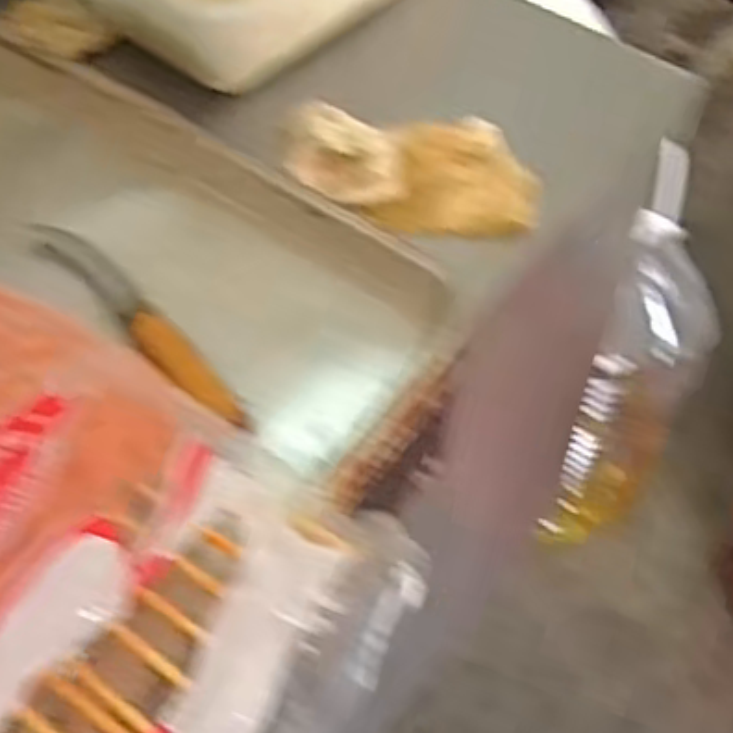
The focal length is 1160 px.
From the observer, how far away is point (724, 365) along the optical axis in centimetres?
184.7

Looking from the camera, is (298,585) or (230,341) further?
(230,341)

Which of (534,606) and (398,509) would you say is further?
(534,606)

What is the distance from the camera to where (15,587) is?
38.3cm

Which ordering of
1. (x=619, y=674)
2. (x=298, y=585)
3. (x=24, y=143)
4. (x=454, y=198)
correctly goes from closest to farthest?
(x=298, y=585) → (x=24, y=143) → (x=454, y=198) → (x=619, y=674)

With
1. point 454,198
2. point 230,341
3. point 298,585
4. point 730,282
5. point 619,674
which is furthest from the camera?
point 730,282

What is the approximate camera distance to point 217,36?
0.82 metres

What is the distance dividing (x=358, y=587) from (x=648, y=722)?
3.495ft

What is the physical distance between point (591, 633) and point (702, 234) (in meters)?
0.86

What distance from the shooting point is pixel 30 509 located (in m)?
0.41

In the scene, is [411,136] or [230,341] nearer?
[230,341]

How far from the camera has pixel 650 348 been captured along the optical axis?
1.28m

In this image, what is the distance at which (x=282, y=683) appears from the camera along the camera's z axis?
42.2 cm

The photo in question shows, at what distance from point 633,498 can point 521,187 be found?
81.4 cm

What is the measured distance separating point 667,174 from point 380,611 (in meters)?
0.91

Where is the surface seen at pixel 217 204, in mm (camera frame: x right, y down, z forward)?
(-79, -86, 608)

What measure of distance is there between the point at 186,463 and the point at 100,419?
66mm

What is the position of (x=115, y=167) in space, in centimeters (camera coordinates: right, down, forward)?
(-14.0, -11.1, 63.9)

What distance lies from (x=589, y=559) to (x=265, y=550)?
3.727ft

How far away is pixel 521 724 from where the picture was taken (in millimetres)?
1391

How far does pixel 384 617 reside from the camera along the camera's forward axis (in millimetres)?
444

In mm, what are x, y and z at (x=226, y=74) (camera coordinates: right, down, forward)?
(-102, -213, 836)

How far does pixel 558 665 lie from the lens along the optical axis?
4.739 ft
